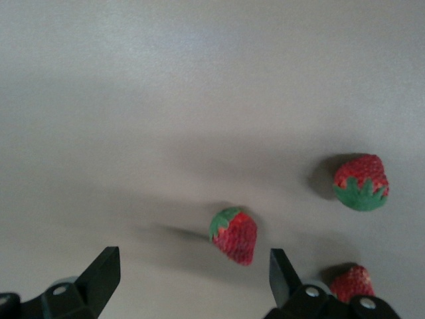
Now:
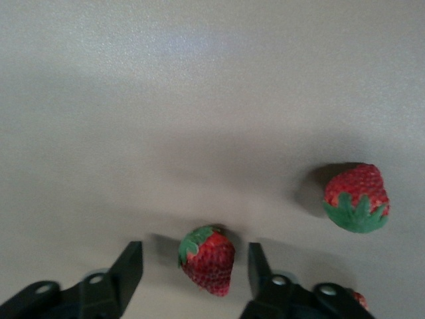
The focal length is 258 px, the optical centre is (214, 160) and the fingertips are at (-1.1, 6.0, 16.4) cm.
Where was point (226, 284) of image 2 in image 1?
[250, 254]
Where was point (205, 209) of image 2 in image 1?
[229, 193]
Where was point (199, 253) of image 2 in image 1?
[229, 227]
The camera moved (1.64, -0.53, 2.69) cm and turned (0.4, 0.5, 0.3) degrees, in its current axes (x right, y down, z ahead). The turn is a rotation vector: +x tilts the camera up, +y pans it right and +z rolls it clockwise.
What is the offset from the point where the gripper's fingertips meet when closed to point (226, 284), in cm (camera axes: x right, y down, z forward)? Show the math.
In image 1: (250, 254)
Lens distortion: small
Without the rotation = (250, 254) rotated by (-0.4, -0.5, -0.3) degrees = (248, 256)
Disparity in y = 256 − 284 = -28 px
Pixels from centre = 256 − 160 = 96 px
Depth = (focal length × move down − pixels from centre × move ahead) ÷ disparity = (258 × (-0.53) − 96 × 2.69) ÷ (-28) = (-136.74 − 258.24) ÷ (-28) = -394.98 ÷ (-28) = 14.1 cm
Right of the camera = (x − centre x) × depth ÷ focal length = (226 − 214) × 14.1 ÷ 258 = 0.7 cm
Down from the camera = (y − centre y) × depth ÷ focal length = (284 − 160) × 14.1 ÷ 258 = 6.8 cm
From the fingertips = (right, down, depth) − fingertips = (0.7, 6.8, 14.1) − (-1.1, 6.0, 16.4) = (1.8, 0.8, -2.3) cm
Between the fingers? yes
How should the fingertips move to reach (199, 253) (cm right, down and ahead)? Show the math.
In image 1: (229, 227)
Lens distortion: small
Without the rotation = (229, 227) rotated by (-0.4, -0.5, -0.3) degrees = (227, 229)
Disparity in x = 227 − 199 = 28 px
Pixels from centre = 227 − 214 = 13 px
Depth = (focal length × move right − pixels from centre × move ahead) ÷ disparity = (258 × 1.64 − 13 × 2.69) ÷ 28 = (423.12 − 34.97) ÷ 28 = 388.15 ÷ 28 = 13.9 cm
Right of the camera = (x − centre x) × depth ÷ focal length = (199 − 214) × 13.9 ÷ 258 = -0.8 cm
Down from the camera = (y − centre y) × depth ÷ focal length = (253 − 160) × 13.9 ÷ 258 = 5.0 cm
From the fingertips = (right, down, depth) − fingertips = (-0.8, 5.0, 13.9) − (-1.1, 6.0, 16.4) = (0.3, -1.0, -2.5) cm
Between the fingers? maybe
